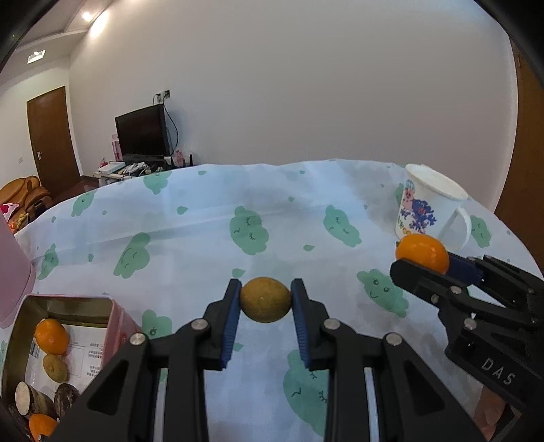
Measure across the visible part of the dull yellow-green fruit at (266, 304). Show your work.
Actual span ≈ 2.5 cm
Opposite edges: (266, 276), (266, 323)
Span in the image = 323 - 276 = 47 px
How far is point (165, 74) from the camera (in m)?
1.13
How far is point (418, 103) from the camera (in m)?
0.71
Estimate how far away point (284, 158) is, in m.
1.22
